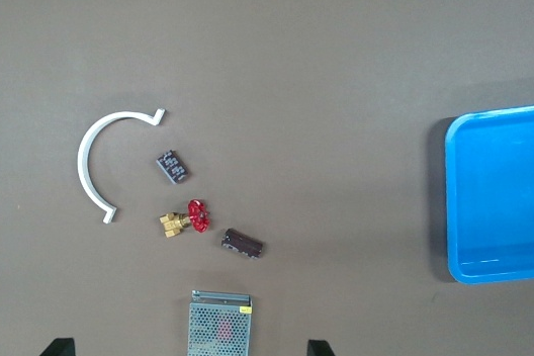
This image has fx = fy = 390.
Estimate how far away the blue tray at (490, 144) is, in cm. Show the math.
Physical span ≈ 26.0 cm
Opposite edges: (490, 111), (490, 281)
Span in pixels = 281 - 111 = 170 px
Depth = focal length · physical span / span in pixels = 390 · 26.0 / 170 = 59.6 cm
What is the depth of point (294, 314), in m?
0.661
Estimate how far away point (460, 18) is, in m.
0.578
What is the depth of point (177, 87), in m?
0.607
